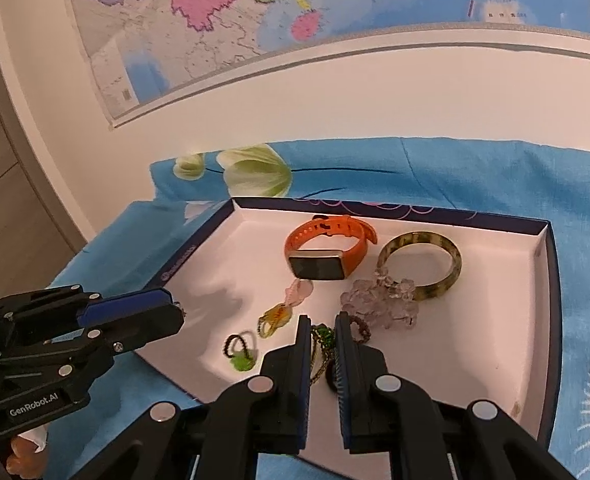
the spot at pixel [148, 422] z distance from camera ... 0.062 m
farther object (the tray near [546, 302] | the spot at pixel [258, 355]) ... The spot at pixel [258, 355]
